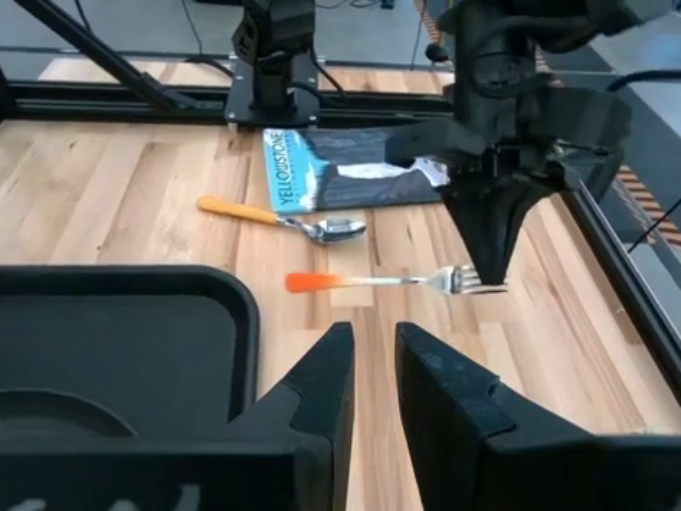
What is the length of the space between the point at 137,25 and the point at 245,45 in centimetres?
279.4

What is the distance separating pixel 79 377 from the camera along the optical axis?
37.4 cm

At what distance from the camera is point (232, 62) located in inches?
29.61

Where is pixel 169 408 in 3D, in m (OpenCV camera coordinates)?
(-0.135, 0.120, 0.362)

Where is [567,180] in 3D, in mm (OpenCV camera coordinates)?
(178, -59, 367)

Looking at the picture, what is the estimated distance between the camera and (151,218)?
1.668ft

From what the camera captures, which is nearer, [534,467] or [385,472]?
[534,467]

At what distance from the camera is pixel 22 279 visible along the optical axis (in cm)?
42.5

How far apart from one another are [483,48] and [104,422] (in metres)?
0.386

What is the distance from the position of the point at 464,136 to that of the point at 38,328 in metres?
0.385

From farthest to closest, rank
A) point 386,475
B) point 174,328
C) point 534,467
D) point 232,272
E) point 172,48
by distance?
point 172,48 > point 232,272 > point 174,328 > point 386,475 > point 534,467

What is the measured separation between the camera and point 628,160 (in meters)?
2.331

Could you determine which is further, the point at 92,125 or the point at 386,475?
the point at 92,125

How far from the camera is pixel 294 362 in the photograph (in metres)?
0.403

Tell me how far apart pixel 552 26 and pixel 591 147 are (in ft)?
0.258

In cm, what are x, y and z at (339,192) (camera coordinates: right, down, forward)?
(-0.2, -7.5, 55.5)

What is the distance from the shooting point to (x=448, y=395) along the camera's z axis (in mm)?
72

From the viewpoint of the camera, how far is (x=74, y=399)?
354mm

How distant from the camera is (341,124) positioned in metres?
0.658

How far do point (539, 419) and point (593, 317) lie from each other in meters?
0.458

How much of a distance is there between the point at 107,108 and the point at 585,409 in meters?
0.661

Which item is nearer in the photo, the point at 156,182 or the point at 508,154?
the point at 508,154

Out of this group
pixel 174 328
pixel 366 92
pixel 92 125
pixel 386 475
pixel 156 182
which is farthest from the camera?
pixel 366 92
